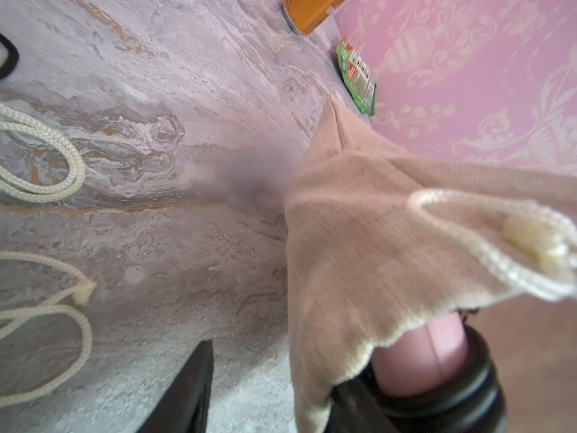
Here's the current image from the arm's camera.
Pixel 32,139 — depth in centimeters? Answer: The distance between the lens and pixel 32,139 is 11.0 cm.
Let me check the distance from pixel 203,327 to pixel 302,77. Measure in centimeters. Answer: The segment joining pixel 203,327 and pixel 302,77 has a length of 34.4 cm.
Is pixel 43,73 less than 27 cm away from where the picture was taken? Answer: Yep
